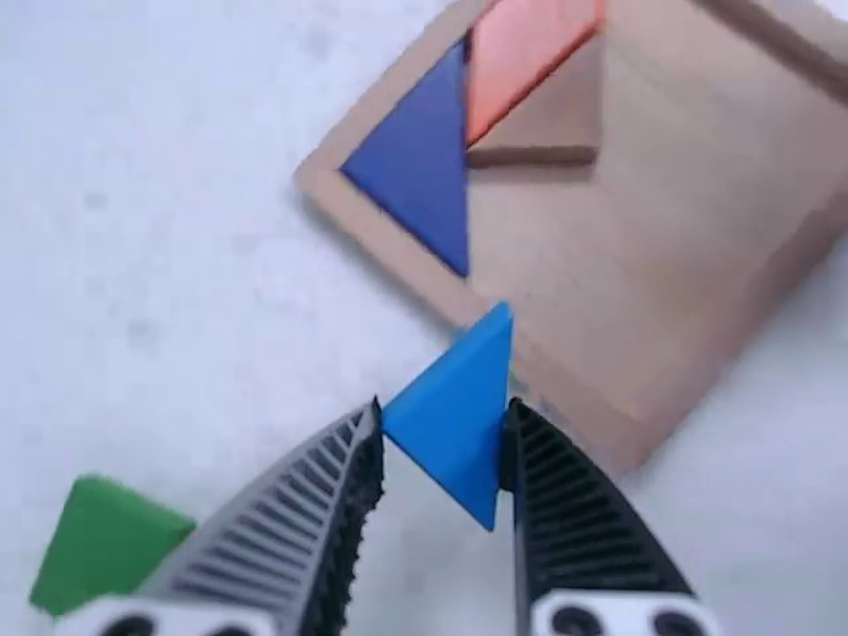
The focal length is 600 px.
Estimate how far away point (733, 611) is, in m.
0.14
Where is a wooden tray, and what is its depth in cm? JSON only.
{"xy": [663, 225], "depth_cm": 15.5}
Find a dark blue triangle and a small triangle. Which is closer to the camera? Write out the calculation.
Dark blue triangle: pixel (424, 164), depth ≈ 16.2 cm
Small triangle: pixel (457, 399), depth ≈ 11.7 cm
Depths: 11.7 < 16.2
Closer: small triangle
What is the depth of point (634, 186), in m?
0.16
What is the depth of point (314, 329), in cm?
16.8
